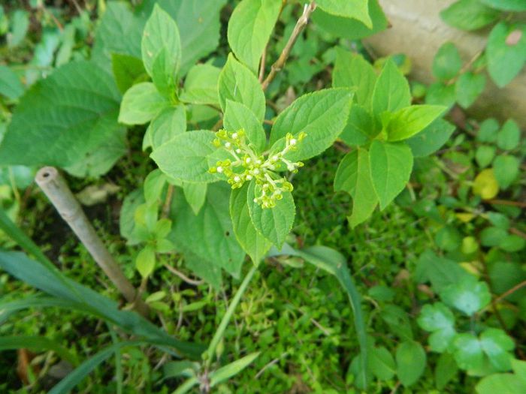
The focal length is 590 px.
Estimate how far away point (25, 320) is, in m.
0.597
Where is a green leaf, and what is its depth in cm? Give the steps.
Pixel: (207, 230)
Opposite edges: (179, 193), (236, 277)
Size in pixels = sqrt((236 - 179)^2 + (277 - 193)^2) = 102 px
True size: about 9.6 cm
Distance from the camera = focal length * true size / size in pixels = 590 * 9.6 / 102 = 55.5 cm
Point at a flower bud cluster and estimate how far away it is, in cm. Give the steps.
Pixel: (256, 166)
Opposite edges: (213, 142), (291, 184)
Size in pixels = sqrt((291 - 213)^2 + (184 - 142)^2) = 89 px
True size: about 5.8 cm
Distance from the camera = focal length * true size / size in pixels = 590 * 5.8 / 89 = 38.4 cm
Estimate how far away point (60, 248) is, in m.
0.657
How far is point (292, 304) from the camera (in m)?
0.610
